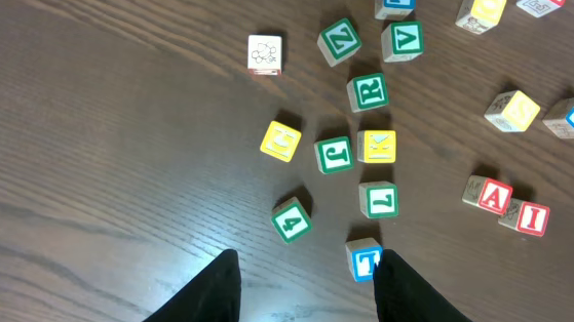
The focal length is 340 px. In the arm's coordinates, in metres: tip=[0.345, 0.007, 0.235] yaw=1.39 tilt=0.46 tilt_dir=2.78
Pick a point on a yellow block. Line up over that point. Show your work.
Yellow block: at (278, 144)
Where the gripper would land: (282, 183)
Offset right in the picture ≈ -0.004 m
Offset up in the picture ≈ 0.039 m
Picture right, in the arm's axes = (cos(yaw), sin(yaw)) = (cos(1.39), sin(1.39)) = (0.180, 0.984)
Picture up, in the arm's axes = (-sin(yaw), cos(yaw)) = (-0.984, 0.180)
Move = offset right × picture right + offset up × picture up = -0.004 × (0.180, 0.984) + 0.039 × (-0.984, 0.180) = (-0.039, 0.003) m
Goal = tip + move = (0.345, 0.007) + (-0.039, 0.003) = (0.306, 0.010) m
Distance to move = √((-0.039)² + 0.003²) = 0.039 m
Lined up to begin with (within 0.02 m)? 0.039 ≥ 0.02, so no
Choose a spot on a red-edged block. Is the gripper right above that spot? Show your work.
Red-edged block: at (498, 192)
Where the gripper would land: (282, 183)
Offset right in the picture ≈ 0.209 m
Offset up in the picture ≈ -0.004 m
Picture right, in the arm's axes = (cos(yaw), sin(yaw)) = (cos(1.39), sin(1.39)) = (0.180, 0.984)
Picture up, in the arm's axes = (-sin(yaw), cos(yaw)) = (-0.984, 0.180)
Move = offset right × picture right + offset up × picture up = 0.209 × (0.180, 0.984) + (-0.004) × (-0.984, 0.180) = (0.042, 0.205) m
Goal = tip + move = (0.345, 0.007) + (0.042, 0.205) = (0.387, 0.212) m
Distance to move = √(0.042² + 0.205²) = 0.209 m
Lined up (within 0.02 m)? 0.209 ≥ 0.02, so no
